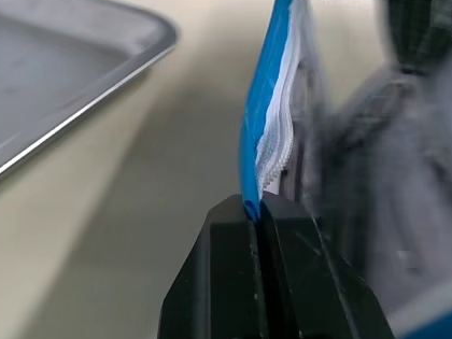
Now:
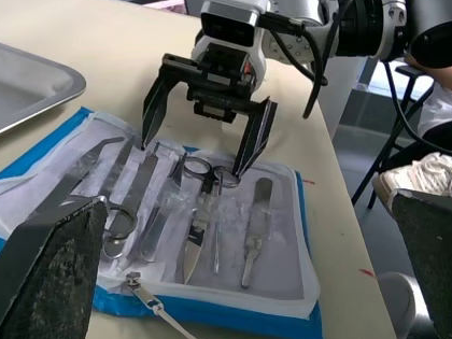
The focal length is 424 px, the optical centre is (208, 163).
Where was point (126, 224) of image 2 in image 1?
hidden
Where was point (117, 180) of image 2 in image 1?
hidden
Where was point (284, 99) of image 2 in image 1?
hidden
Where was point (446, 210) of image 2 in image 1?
on the gripper
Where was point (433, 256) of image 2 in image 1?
on the gripper
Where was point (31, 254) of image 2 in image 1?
on the gripper
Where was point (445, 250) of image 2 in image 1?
on the gripper
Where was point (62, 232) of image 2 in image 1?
on the gripper
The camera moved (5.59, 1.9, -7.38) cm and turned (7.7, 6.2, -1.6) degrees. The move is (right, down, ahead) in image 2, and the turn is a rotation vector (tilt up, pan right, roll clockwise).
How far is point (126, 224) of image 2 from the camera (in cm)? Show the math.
In image 1: hidden, so can't triangulate
Estimated depth ≈ 23.5 cm
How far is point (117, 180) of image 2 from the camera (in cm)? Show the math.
In image 1: hidden, so can't triangulate
Estimated depth ≈ 27.1 cm
